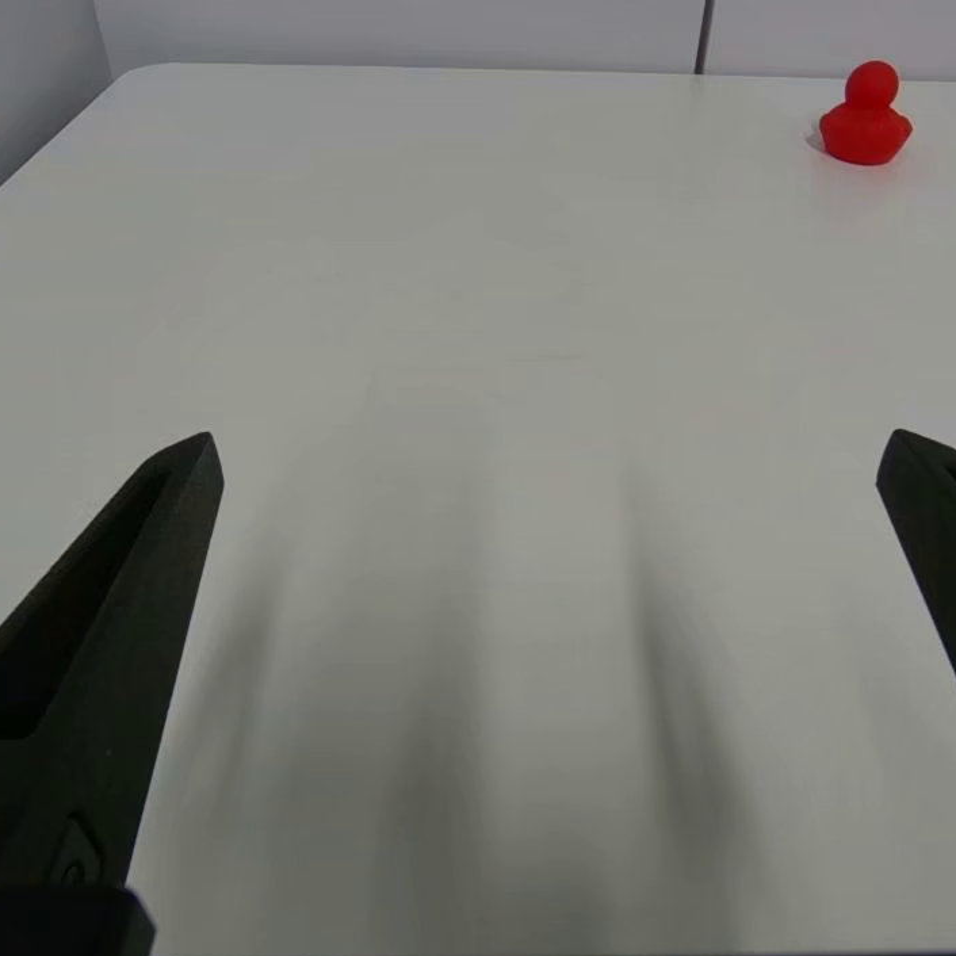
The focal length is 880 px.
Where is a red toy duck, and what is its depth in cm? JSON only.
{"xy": [865, 130], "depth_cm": 45.5}
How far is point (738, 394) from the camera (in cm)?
30.9
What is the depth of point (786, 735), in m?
0.207
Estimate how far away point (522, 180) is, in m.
0.446
